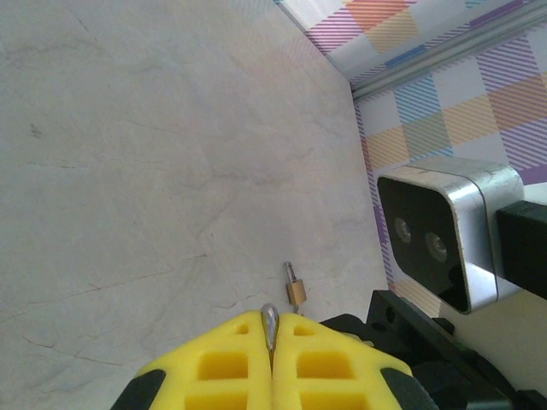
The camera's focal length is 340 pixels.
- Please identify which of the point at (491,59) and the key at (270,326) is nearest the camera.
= key at (270,326)
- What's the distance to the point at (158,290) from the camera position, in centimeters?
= 24.6
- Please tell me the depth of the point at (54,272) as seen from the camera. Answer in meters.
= 0.194
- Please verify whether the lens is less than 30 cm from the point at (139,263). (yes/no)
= Yes
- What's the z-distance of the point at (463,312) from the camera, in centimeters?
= 9.9
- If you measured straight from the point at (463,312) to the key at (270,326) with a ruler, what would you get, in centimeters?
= 6.1
